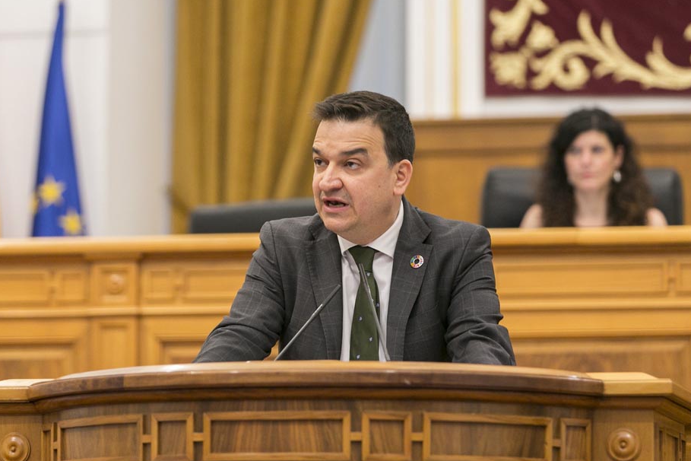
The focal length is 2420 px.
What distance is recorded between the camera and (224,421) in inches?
150

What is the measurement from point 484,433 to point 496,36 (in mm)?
8776

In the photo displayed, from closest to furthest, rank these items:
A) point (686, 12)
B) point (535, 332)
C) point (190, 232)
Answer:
point (535, 332), point (190, 232), point (686, 12)

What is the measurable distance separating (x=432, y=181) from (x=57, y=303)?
3994 millimetres

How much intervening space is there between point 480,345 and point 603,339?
2.83m

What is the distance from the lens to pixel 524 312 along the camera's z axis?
7500 millimetres

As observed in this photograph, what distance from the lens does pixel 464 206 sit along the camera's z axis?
11488 millimetres

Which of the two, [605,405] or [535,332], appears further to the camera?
[535,332]

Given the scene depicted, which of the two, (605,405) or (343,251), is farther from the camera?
(343,251)

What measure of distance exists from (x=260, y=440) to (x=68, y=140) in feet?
26.7

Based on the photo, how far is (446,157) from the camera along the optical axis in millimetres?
11596

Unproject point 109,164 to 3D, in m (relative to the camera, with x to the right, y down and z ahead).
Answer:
(-1.18, -0.33, 12.13)

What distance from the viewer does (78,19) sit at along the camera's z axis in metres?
12.1

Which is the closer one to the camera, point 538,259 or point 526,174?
point 538,259

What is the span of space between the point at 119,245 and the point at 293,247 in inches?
102

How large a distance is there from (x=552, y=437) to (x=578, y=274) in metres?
3.75

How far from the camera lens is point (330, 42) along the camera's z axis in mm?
12865

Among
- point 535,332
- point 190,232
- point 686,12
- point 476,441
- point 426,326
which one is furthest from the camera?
point 686,12

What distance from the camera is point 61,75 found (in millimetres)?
11865

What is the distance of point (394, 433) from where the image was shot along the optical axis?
3788mm

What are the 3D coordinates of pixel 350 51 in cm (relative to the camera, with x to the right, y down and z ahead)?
(3, -96, 1294)

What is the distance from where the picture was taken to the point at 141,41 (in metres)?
12.8

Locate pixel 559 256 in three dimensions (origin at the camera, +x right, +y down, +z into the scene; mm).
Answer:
(672, 82, 7598)
